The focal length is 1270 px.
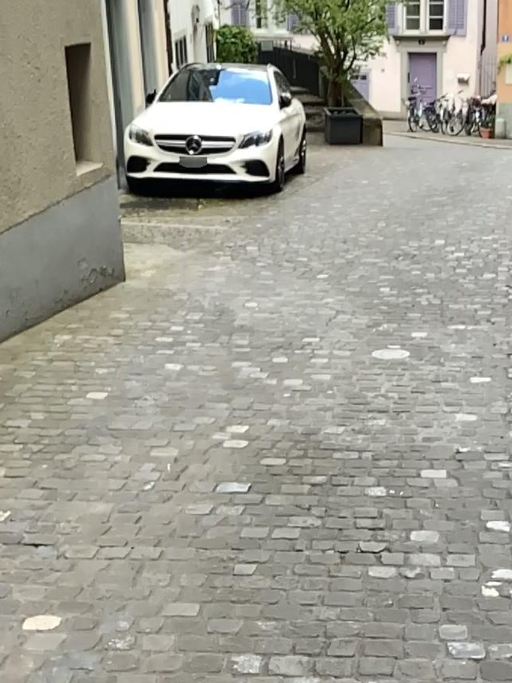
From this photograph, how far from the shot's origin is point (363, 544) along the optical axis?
12.8 feet

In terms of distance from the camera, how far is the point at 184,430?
498 centimetres

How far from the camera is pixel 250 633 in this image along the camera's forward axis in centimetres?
336

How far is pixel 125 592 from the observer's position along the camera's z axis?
3624 millimetres

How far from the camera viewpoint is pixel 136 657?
3247 mm
